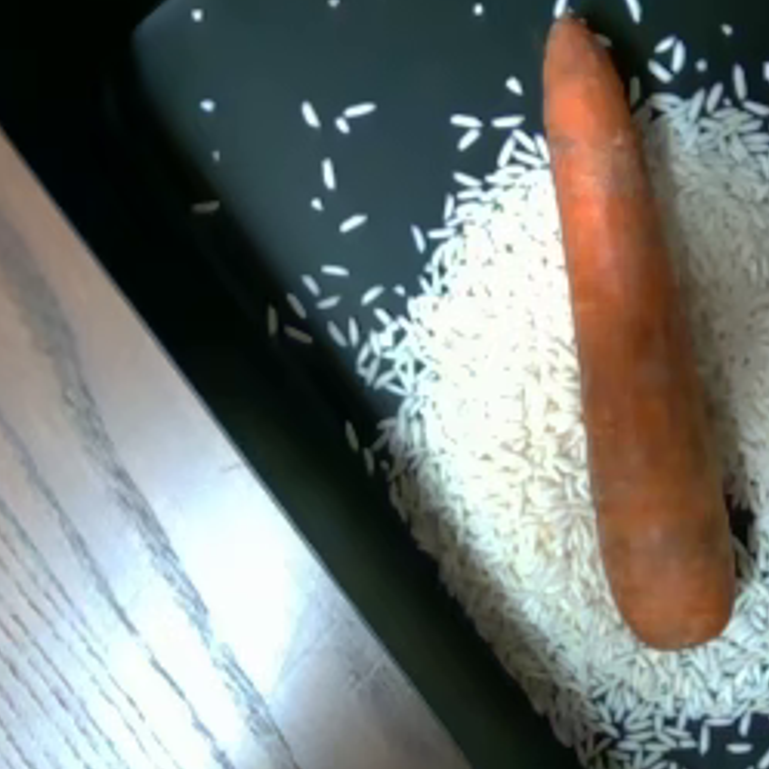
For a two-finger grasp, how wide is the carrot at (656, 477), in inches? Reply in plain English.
The real-world width of the carrot at (656, 477) is close to 0.9 in.

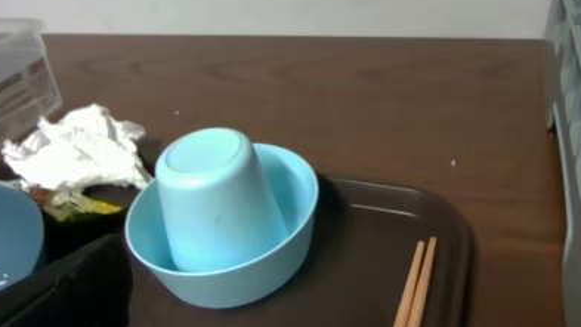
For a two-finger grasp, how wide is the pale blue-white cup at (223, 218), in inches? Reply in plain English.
The real-world width of the pale blue-white cup at (223, 218) is close to 2.3 in.

